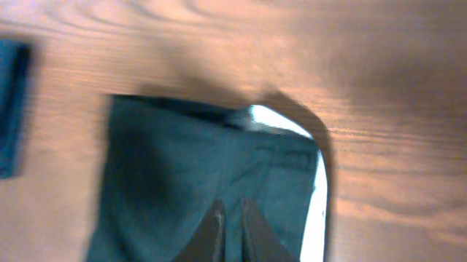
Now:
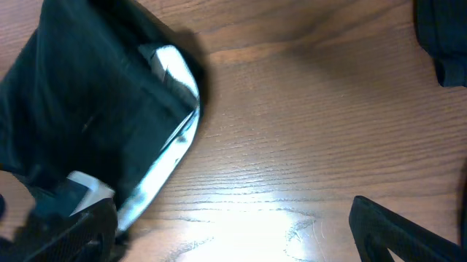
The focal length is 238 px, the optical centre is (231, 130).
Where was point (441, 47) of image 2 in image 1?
out of view
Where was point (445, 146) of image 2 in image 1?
out of view
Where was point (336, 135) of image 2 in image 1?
out of view
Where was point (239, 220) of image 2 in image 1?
out of view
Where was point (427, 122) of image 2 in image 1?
out of view
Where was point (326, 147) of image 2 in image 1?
out of view
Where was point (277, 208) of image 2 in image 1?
out of view
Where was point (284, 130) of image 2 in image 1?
out of view
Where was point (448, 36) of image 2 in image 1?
out of view
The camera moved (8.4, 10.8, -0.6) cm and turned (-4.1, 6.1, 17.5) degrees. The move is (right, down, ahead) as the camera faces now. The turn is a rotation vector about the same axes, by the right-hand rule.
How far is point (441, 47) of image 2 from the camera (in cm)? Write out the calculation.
Same point in image 1: out of view, so can't triangulate
Depth by eye ≈ 21.2 cm
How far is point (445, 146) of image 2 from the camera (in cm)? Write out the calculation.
Same point in image 1: out of view, so can't triangulate
Depth by eye ≈ 21.9 cm
